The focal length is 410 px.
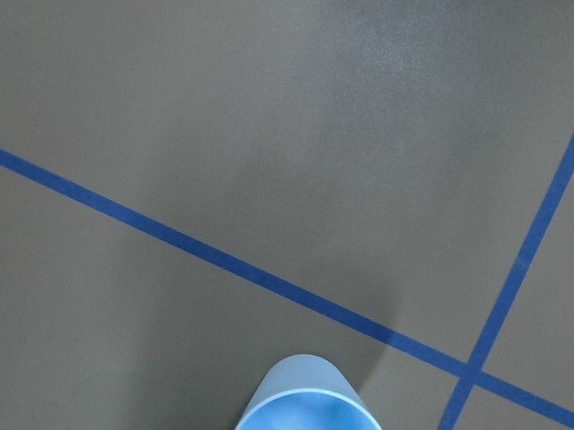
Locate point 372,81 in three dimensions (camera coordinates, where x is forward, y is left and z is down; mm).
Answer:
(264, -55, -84)

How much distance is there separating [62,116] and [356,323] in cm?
23.4

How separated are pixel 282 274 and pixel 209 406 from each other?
3.89 inches

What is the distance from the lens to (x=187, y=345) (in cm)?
26.9

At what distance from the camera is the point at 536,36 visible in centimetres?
26.2

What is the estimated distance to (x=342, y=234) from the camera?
26.6cm

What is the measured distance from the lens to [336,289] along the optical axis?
0.267 m

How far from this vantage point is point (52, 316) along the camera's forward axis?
10.67 inches

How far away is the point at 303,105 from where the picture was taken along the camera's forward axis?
0.266 metres

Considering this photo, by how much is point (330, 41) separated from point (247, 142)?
0.084m

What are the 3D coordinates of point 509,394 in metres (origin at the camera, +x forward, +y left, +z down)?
(0.265, -0.143, 0.117)

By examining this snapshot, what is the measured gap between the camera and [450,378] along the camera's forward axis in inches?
10.45

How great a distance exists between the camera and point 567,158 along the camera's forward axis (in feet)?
0.860

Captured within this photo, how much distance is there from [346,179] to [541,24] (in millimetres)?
158

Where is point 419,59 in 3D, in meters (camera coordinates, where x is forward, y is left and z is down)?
(0.264, -0.084, -0.098)

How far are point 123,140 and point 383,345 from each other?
214 millimetres

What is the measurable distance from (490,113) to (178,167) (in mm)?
203

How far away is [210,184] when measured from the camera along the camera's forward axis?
268 mm
